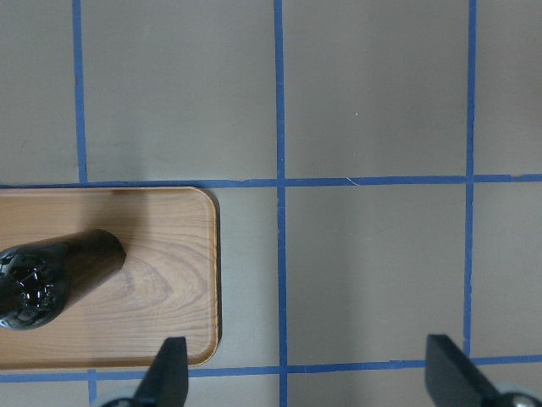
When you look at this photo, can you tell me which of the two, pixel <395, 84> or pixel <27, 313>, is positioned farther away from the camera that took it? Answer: Pixel <395, 84>.
